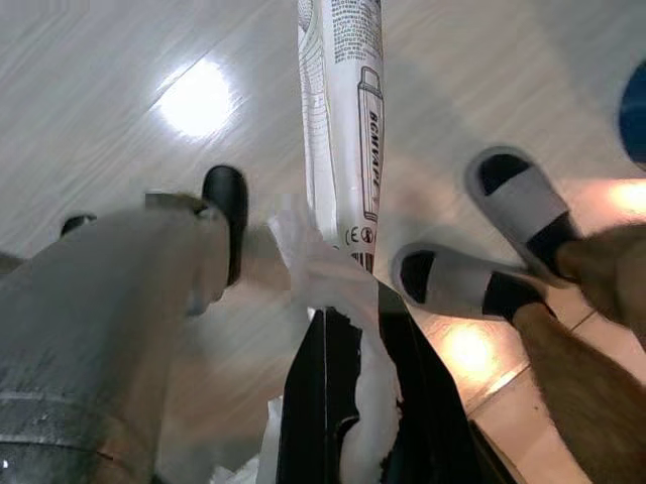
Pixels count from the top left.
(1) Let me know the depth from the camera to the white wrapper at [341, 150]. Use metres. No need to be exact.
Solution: About 0.13 m
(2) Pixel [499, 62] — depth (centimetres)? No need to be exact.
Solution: About 59 cm
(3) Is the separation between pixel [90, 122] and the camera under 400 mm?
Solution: No
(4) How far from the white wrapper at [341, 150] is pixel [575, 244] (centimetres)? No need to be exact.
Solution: About 51 cm
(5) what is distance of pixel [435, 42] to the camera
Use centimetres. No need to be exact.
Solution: About 59 cm
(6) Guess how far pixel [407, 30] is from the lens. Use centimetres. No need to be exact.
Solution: About 58 cm
